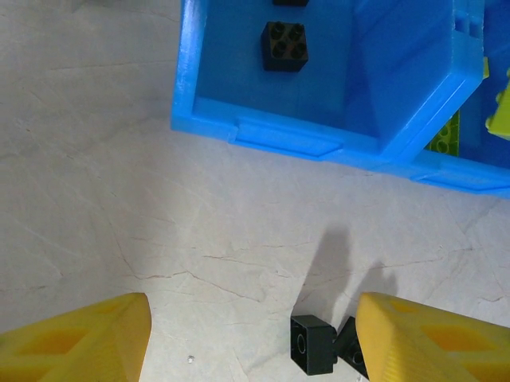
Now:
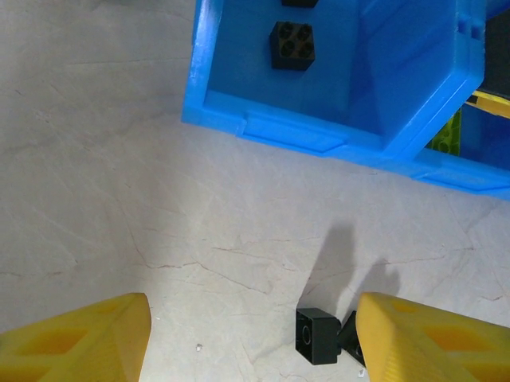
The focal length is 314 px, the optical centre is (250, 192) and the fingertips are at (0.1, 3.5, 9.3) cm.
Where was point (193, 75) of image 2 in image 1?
[179, 82]
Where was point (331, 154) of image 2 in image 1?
[327, 158]
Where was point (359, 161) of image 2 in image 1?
[356, 164]
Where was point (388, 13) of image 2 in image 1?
[383, 11]
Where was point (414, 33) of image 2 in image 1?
[410, 32]
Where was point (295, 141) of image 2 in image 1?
[288, 146]
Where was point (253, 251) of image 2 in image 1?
[245, 259]
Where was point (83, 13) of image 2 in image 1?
[63, 15]
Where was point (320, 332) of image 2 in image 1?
[315, 341]
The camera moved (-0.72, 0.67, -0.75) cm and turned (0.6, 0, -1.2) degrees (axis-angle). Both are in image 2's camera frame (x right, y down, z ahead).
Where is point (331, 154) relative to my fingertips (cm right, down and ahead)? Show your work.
In image 1: (327, 158)
Lens distortion: small
Without the rotation = (327, 158) rotated by (-0.6, 0, 1.2) degrees = (328, 163)
Parallax in y = 163 − 154 = 9 px, too small to triangulate
Depth by eye ≈ 23.6 cm
Right of the camera = (x − centre x) × depth / focal length = (331 − 250) × 23.6 / 314 = 6.1 cm
Down from the camera = (y − centre y) × depth / focal length = (154 − 192) × 23.6 / 314 = -2.9 cm
From the fingertips = (right, down, depth) − fingertips = (6.1, -2.9, 23.6) − (0.1, 3.5, 9.3) = (6.0, -6.4, 14.3) cm
Between the fingers? no
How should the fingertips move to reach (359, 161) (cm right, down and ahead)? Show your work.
In image 1: (356, 164)
Lens distortion: small
Without the rotation = (356, 164) rotated by (-0.6, 0, 1.2) degrees = (356, 170)
Parallax in y = 170 − 161 = 9 px, too small to triangulate
Depth by eye ≈ 24.3 cm
Right of the camera = (x − centre x) × depth / focal length = (359 − 250) × 24.3 / 314 = 8.4 cm
Down from the camera = (y − centre y) × depth / focal length = (161 − 192) × 24.3 / 314 = -2.4 cm
From the fingertips = (right, down, depth) − fingertips = (8.4, -2.4, 24.3) − (0.1, 3.5, 9.3) = (8.3, -5.9, 15.0) cm
Between the fingers? no
